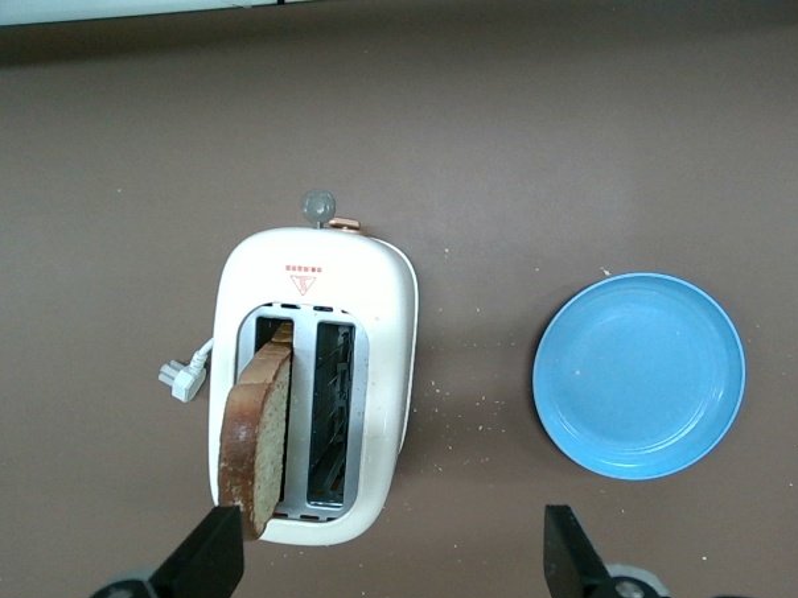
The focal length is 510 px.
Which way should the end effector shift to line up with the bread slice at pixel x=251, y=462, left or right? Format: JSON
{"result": "left"}
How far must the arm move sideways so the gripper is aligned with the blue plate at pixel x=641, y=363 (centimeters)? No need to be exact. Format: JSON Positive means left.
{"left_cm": -22}
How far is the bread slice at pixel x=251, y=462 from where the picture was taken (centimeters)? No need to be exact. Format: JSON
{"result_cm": 27}
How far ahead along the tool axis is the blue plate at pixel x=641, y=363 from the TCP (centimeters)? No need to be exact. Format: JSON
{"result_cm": 33}
